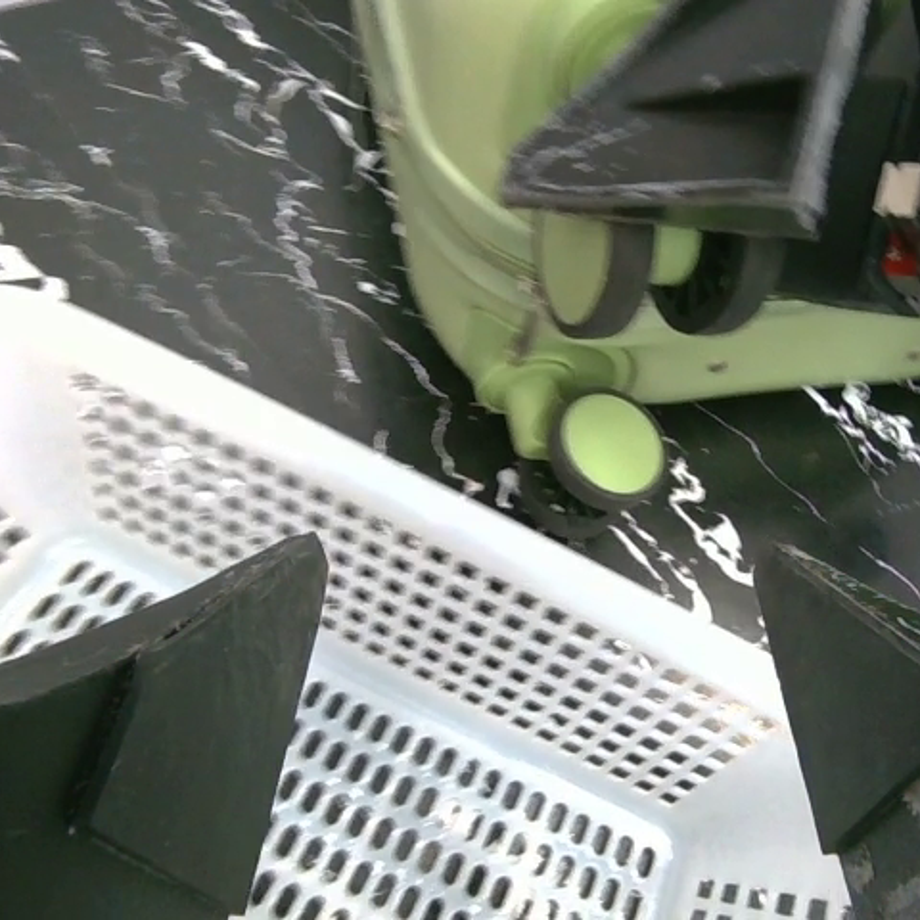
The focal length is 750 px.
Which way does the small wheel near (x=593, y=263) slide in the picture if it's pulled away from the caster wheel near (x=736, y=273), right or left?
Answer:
left
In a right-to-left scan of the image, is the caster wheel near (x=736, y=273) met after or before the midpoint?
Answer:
before
